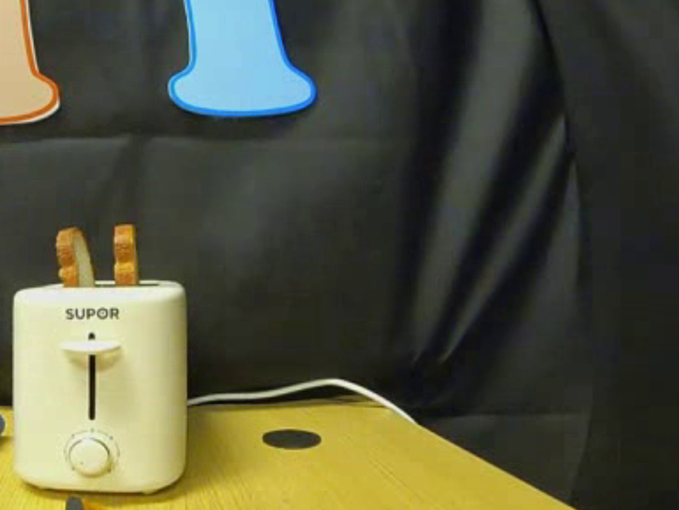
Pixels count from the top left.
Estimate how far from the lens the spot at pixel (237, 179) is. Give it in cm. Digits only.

59.4

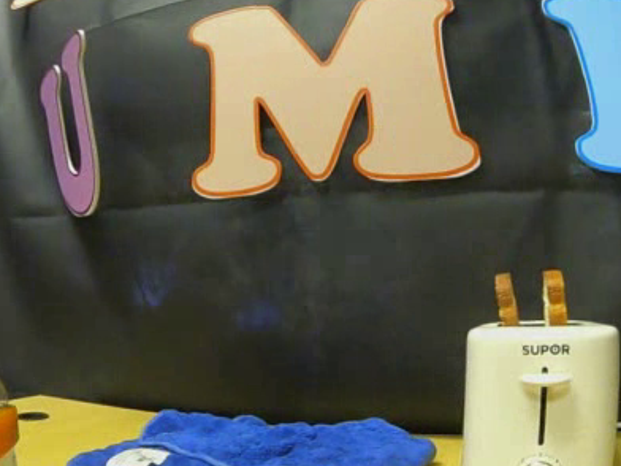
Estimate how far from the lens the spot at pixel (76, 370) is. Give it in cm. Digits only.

75.4

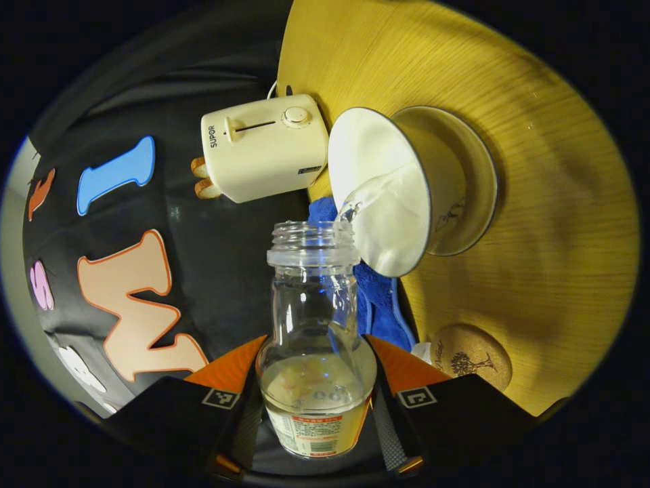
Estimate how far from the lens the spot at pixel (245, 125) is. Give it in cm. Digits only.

19.9

